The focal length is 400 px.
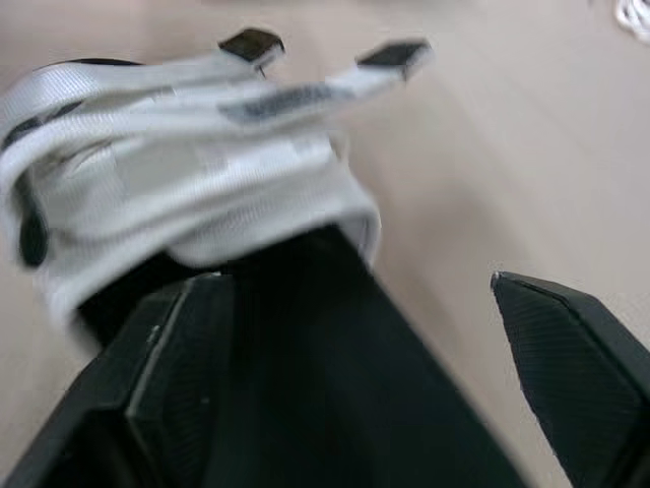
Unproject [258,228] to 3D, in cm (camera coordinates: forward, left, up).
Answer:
(12.0, 2.0, 0.5)

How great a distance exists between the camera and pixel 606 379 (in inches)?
2.49

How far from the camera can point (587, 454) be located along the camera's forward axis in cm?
6.6

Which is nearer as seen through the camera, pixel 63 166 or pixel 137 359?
pixel 137 359

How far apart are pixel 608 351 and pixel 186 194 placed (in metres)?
0.10

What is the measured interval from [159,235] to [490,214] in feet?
0.49

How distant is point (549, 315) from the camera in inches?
3.02

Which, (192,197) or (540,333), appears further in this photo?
(192,197)

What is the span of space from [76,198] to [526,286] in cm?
11.6

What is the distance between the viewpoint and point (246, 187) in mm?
116

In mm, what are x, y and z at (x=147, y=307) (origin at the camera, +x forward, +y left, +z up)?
(71, 32, -11)

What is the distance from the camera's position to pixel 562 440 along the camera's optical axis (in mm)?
72

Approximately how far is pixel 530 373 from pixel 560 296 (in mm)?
19

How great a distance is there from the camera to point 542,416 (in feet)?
0.25

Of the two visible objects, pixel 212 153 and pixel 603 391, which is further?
pixel 212 153

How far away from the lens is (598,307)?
0.07 m

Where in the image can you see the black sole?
(304, 366)

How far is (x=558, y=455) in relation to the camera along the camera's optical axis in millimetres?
73
